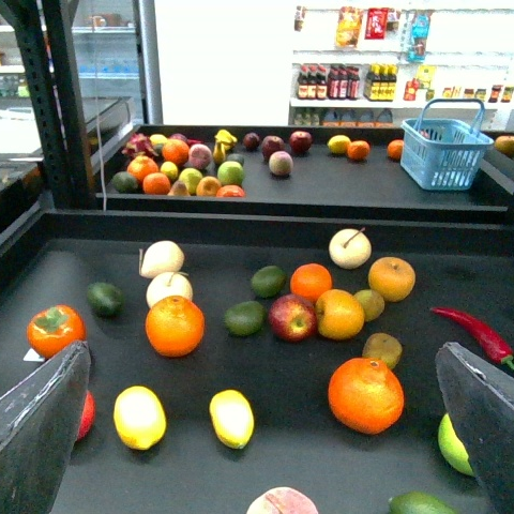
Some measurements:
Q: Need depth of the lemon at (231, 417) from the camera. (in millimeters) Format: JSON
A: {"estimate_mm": 562}
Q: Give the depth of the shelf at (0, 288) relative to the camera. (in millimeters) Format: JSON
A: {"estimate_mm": 860}
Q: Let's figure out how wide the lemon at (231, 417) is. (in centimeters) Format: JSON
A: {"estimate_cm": 5.7}
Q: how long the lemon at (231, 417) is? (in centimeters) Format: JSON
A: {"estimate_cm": 8.0}
